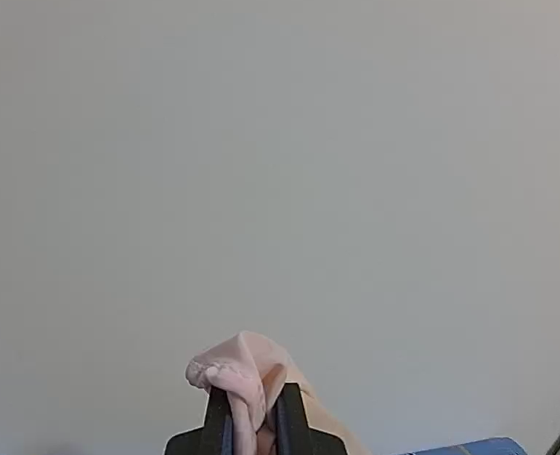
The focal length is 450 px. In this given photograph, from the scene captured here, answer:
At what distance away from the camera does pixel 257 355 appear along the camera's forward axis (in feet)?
0.416

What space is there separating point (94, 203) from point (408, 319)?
28.2 cm

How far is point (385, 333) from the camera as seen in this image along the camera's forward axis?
385 millimetres

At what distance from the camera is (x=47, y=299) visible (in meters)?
0.290

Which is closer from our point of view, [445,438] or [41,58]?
[41,58]

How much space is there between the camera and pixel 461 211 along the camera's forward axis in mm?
379

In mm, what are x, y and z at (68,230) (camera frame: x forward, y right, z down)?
(286, -145, -1)

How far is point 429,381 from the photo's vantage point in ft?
1.373

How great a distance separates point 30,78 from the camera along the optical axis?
0.255m

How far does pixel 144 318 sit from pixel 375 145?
0.722 ft

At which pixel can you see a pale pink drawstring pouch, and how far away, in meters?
(245, 373), 0.114 meters

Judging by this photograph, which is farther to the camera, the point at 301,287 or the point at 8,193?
the point at 301,287

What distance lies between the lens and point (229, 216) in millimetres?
319

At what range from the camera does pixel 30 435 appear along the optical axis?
11.92 inches

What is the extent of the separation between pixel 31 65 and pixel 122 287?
17.1 centimetres

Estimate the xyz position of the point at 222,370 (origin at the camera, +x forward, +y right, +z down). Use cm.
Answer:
(11.2, -1.5, 3.7)

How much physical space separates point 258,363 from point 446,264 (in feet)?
1.009

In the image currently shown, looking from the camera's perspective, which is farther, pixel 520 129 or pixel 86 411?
pixel 520 129
